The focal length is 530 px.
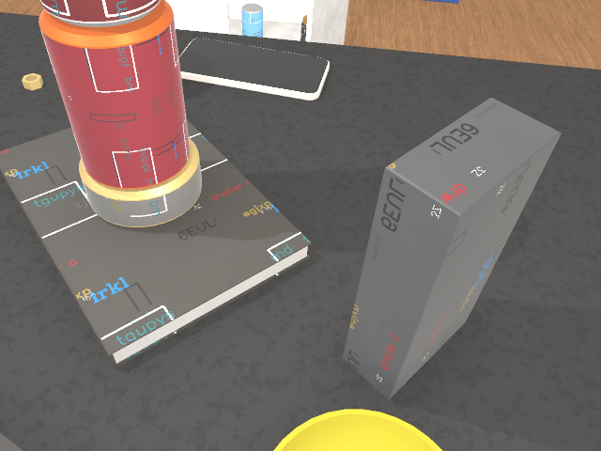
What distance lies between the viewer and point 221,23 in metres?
1.751

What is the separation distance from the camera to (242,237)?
0.382 metres

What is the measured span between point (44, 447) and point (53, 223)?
158 millimetres

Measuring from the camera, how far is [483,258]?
281mm

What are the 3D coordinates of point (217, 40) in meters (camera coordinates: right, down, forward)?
(-0.093, -0.207, 0.593)

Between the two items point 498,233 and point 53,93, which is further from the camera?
point 53,93

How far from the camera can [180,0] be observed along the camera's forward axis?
1698 millimetres

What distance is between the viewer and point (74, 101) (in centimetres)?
31.0

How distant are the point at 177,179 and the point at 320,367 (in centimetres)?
16.1

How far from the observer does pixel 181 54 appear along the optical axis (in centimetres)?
56.9

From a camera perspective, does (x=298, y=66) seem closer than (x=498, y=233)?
No

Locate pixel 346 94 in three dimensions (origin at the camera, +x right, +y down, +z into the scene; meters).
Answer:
(0.048, -0.136, 0.548)

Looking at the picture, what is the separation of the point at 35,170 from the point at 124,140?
0.455 ft

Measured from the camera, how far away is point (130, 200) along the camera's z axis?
1.174ft

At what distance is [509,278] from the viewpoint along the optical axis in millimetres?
391

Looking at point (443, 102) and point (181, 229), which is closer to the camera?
point (181, 229)

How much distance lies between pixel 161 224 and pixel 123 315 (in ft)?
0.261
